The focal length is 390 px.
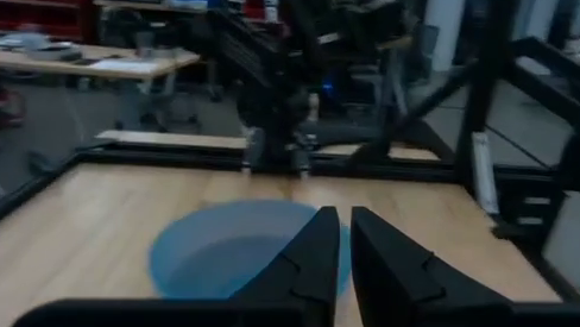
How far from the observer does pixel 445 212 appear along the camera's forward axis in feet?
2.069

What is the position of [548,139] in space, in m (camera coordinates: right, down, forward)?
(2.473, -0.228, 3.500)

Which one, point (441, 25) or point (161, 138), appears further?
point (441, 25)

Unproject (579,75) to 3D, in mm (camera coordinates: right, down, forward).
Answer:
(514, -156, 643)

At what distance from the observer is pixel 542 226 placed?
73.2 centimetres

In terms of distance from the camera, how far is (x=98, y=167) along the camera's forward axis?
71.1 cm

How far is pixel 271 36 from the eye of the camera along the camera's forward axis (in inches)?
26.34

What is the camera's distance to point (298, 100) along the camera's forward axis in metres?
0.677

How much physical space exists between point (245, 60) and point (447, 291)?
26.93 inches

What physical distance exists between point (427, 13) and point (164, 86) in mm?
3158

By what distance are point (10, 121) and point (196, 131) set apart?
142.8cm

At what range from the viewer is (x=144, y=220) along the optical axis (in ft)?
1.826

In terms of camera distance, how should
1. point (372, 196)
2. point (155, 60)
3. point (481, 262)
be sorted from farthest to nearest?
point (155, 60)
point (372, 196)
point (481, 262)

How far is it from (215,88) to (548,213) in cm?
383.7

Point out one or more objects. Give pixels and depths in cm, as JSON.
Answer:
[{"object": "blue bowl", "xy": [229, 256], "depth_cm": 39.0}]

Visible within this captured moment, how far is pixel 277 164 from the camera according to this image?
72.6 cm

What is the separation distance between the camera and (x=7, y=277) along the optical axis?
43.5cm

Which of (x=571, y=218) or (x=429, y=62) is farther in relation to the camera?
(x=429, y=62)
